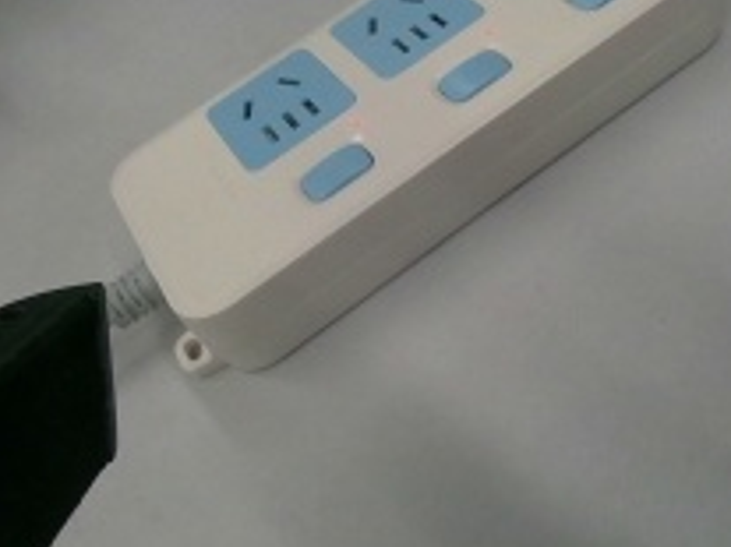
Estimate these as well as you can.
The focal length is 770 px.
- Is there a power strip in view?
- Yes, there is a power strip in view.
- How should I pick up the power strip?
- Grip its sides, avoiding the cord and switches.
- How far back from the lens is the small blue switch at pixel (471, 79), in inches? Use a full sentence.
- From where the picture was taken, the small blue switch at pixel (471, 79) is about 7.4 in away.
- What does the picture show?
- A white power strip with blue sockets and switches lies on a plain grey surface, with a dark gripper part at the left edge.
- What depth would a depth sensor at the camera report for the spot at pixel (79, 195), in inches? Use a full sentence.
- The camera is separated from the spot at pixel (79, 195) by 10.5 in.
